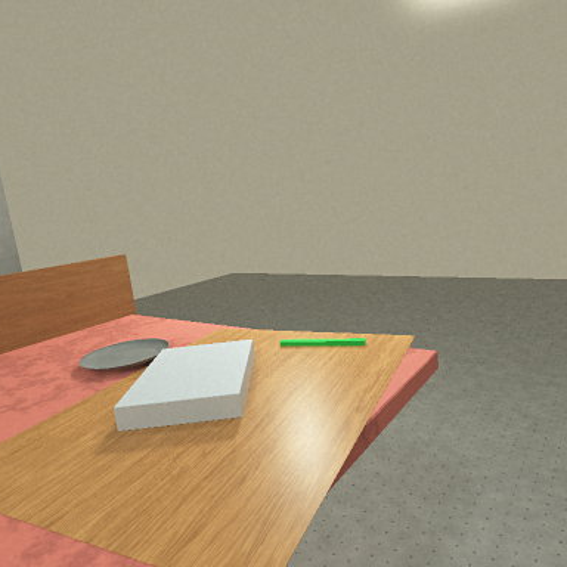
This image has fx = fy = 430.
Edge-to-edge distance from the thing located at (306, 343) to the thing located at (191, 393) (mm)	55
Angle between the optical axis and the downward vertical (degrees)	79
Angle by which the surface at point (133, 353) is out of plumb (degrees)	88
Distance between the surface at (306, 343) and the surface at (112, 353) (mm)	355
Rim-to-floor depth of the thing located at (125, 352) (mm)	11
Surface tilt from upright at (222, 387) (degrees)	89
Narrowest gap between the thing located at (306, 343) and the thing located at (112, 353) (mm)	194
